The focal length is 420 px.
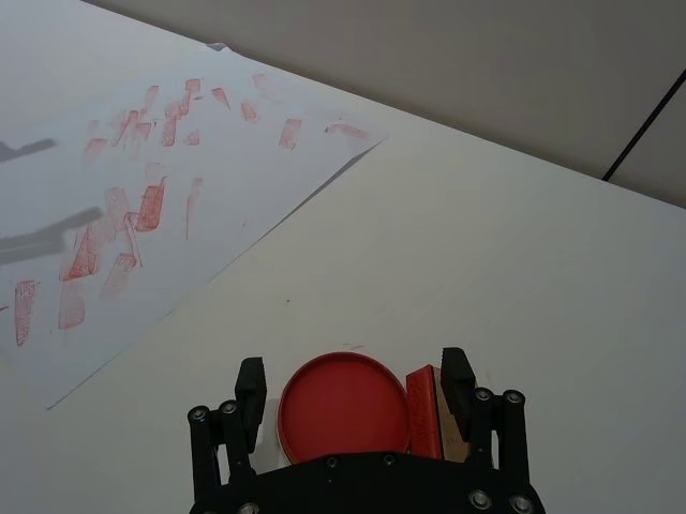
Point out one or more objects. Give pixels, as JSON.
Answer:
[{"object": "stamp", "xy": [428, 412]}]

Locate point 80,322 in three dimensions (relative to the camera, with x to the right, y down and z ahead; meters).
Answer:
(-0.138, 0.035, 0.223)

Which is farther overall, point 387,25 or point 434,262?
point 387,25

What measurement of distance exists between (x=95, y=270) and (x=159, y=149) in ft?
0.369

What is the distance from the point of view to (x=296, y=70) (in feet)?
1.306

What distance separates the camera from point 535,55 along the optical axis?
302mm

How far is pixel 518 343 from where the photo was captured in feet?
0.816

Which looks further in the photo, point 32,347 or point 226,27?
point 226,27

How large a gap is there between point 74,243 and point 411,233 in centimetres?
21.5

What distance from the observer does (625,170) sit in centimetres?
33.5

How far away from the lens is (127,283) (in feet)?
0.791

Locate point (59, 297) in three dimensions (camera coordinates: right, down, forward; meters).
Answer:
(-0.155, 0.022, 0.230)

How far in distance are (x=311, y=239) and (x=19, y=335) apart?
0.553 feet

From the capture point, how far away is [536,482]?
0.655 feet

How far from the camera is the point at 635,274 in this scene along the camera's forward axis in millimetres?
293

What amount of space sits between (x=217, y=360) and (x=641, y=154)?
0.339 m

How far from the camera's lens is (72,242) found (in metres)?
0.254

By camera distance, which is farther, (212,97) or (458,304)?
(212,97)
